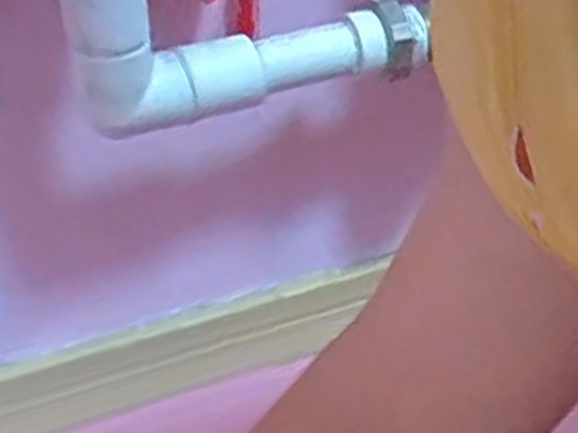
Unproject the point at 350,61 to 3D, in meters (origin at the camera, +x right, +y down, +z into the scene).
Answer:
(0.037, -0.091, 0.545)

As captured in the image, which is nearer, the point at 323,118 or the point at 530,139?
the point at 530,139

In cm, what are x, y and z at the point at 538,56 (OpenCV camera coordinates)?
(5.5, -3.5, 20.0)

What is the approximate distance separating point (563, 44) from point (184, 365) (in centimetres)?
56.9

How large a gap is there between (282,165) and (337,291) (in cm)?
13.5

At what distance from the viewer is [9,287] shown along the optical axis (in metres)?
0.658

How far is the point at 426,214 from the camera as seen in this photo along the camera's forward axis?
0.318 m

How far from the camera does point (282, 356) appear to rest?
2.483 feet

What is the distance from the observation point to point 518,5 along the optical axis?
203 mm

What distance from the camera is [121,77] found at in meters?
0.490

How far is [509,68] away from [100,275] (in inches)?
20.05

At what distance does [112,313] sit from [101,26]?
0.284m

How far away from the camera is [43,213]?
63.6 centimetres

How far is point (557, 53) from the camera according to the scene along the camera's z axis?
19.6cm

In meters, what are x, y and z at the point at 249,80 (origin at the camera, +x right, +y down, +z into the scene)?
(-0.021, -0.075, 0.518)

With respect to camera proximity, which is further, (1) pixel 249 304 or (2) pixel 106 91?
(1) pixel 249 304

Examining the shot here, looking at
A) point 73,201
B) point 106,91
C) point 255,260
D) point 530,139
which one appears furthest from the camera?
point 255,260

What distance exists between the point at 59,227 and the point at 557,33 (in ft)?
1.647

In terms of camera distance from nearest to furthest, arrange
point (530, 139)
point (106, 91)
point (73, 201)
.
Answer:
point (530, 139) → point (106, 91) → point (73, 201)

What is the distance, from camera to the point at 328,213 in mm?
716

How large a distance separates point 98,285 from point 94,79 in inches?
9.17

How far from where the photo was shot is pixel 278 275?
730 mm

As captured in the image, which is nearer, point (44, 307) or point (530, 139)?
point (530, 139)
